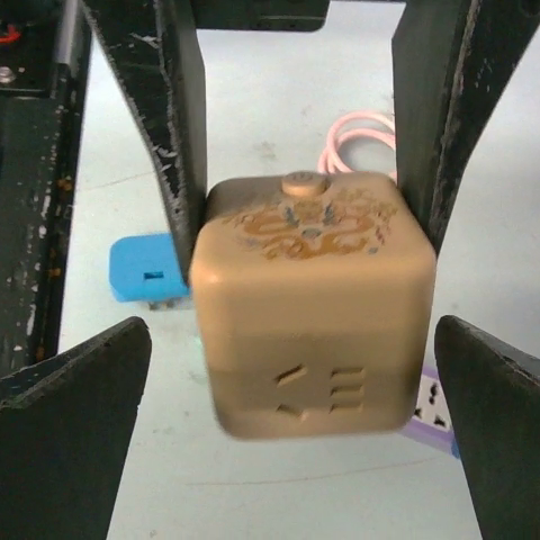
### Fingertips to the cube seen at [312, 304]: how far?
44 mm

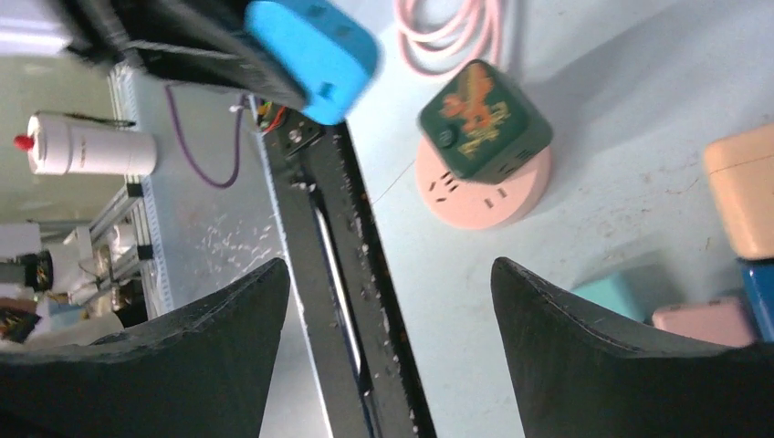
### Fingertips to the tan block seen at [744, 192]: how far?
166 mm

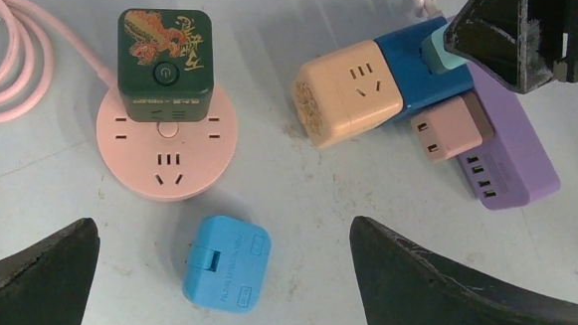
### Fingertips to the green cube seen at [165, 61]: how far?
138 mm

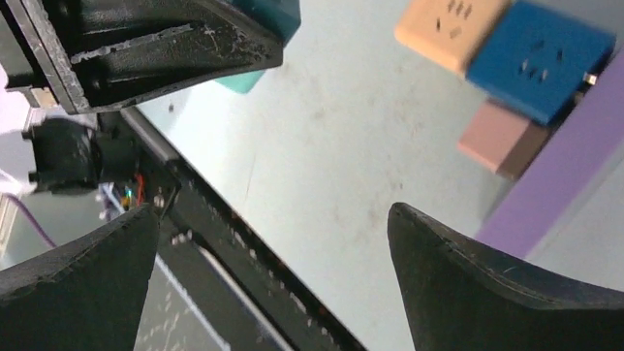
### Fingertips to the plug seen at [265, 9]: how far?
77 mm

